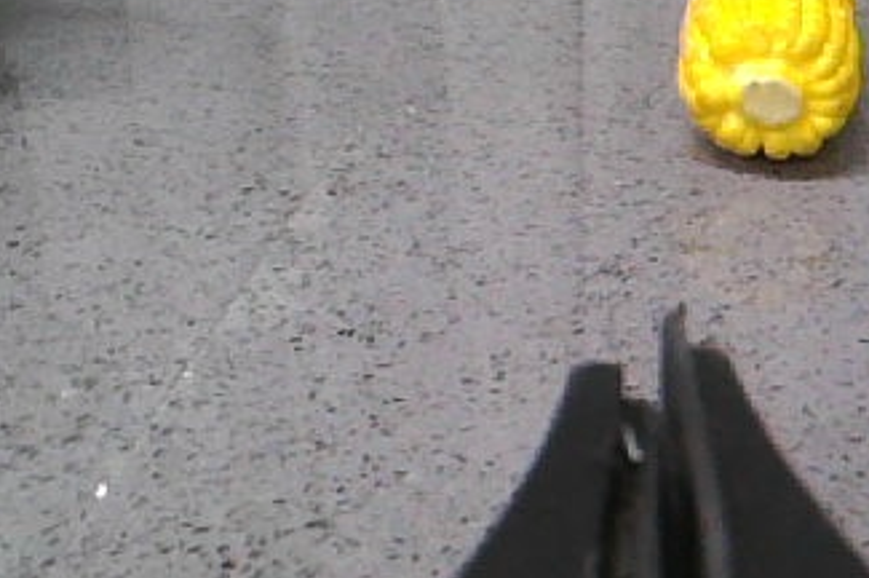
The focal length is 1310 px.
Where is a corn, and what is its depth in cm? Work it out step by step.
Location: (771, 46)
Edge pixels: (683, 28), (856, 28)
Apparent size = 856 − 683 = 173 px
Real size ≈ 4.8 cm
Depth = focal length × real size / apparent size = 1310 × 4.8 / 173 = 36.3 cm
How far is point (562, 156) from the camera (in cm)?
37.3
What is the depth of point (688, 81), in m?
0.36
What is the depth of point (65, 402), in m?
0.27
